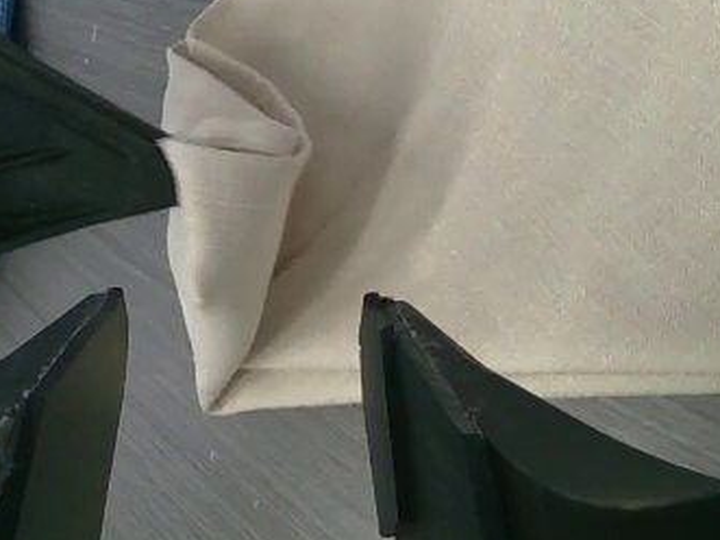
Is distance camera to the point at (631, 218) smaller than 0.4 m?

Yep.

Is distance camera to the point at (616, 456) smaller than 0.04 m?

Nope.

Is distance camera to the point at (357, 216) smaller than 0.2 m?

Nope.

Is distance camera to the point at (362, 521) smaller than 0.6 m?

Yep.

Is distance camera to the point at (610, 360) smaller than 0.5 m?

Yep.

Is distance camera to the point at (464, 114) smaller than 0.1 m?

Nope.

